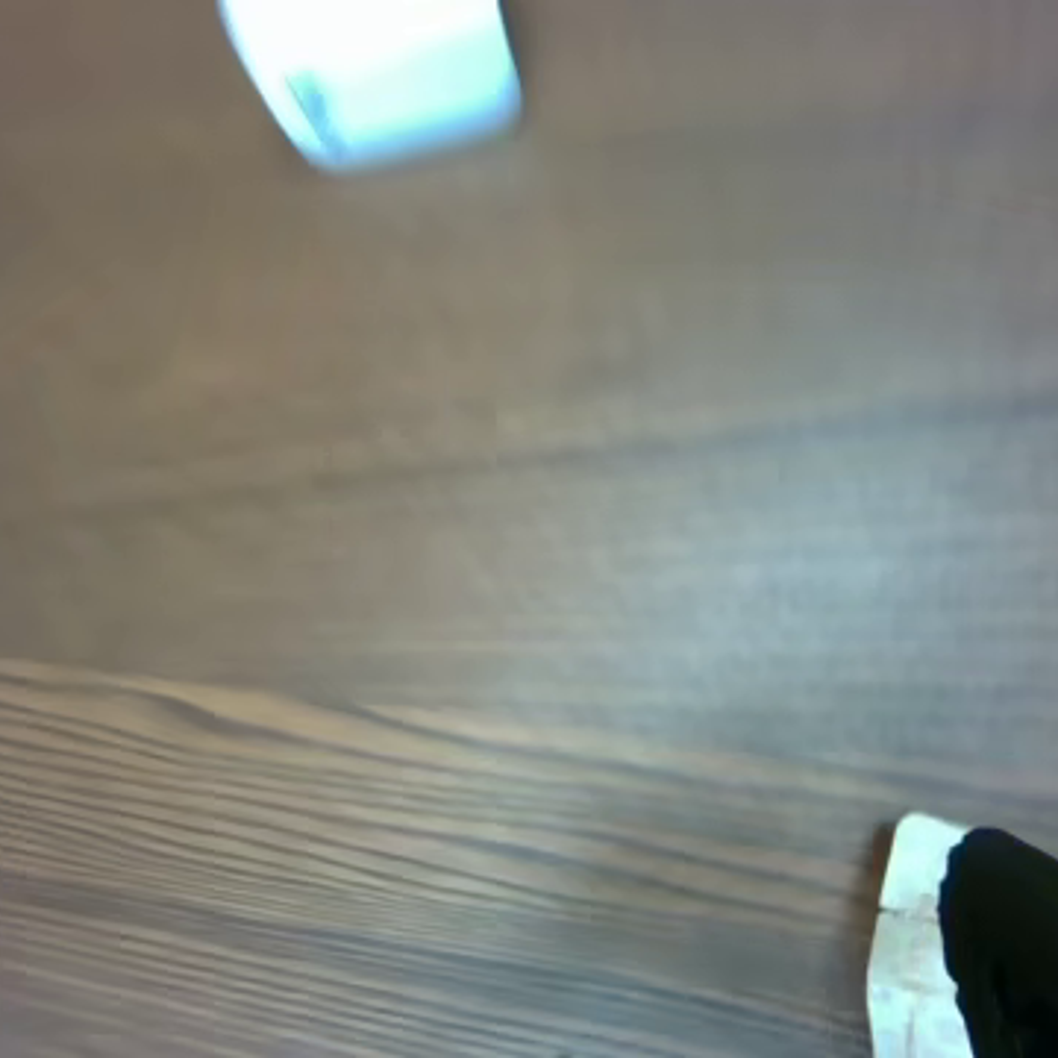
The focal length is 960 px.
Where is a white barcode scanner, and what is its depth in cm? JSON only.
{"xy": [383, 74], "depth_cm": 32.6}
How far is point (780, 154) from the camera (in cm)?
32.7
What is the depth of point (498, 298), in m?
0.34
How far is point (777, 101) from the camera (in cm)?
33.2
